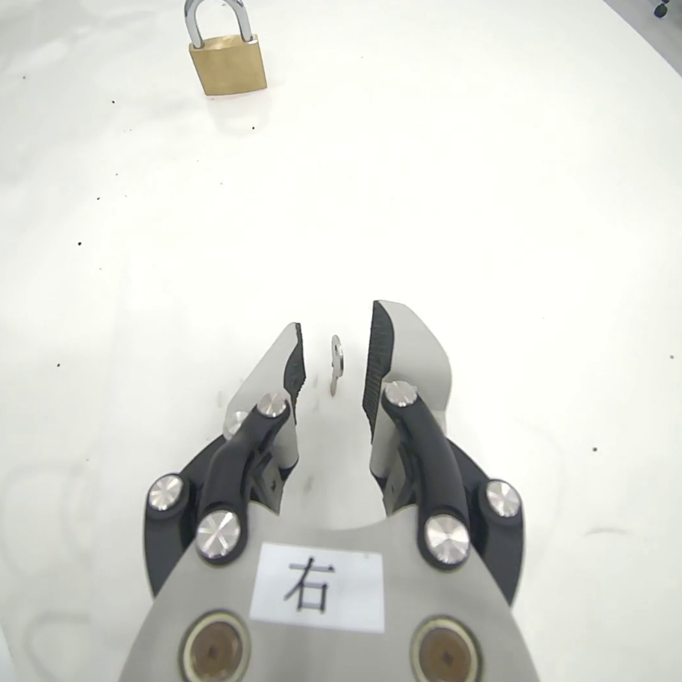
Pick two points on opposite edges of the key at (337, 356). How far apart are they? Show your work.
True size ≈ 2.7 cm
Edge pixels: (336, 388), (338, 336)
Size in the image = √((338 − 336)² + (388 − 336)²) = 52 px
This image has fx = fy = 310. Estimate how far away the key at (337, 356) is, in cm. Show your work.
Distance = focal length × true size / size in the image = 310 × 2.7 / 52 = 16.1 cm
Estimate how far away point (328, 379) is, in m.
0.157
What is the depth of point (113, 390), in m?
0.161
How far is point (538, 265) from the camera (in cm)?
17.2
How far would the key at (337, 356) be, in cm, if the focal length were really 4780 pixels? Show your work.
Distance = focal length × true size / size in the image = 4780 × 2.7 / 52 = 248.2 cm
